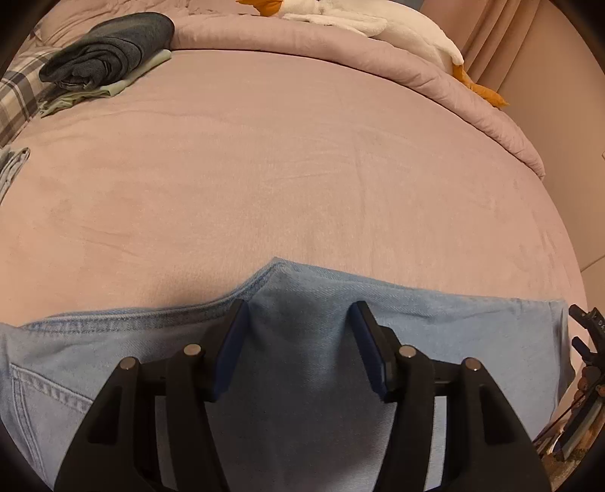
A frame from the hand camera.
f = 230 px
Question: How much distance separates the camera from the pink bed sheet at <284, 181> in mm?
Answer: 164 millimeters

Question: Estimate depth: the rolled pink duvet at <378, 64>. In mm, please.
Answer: 355 millimeters

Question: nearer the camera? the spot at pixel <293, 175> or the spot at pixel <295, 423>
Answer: the spot at pixel <295, 423>

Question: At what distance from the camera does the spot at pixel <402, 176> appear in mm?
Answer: 203 millimeters

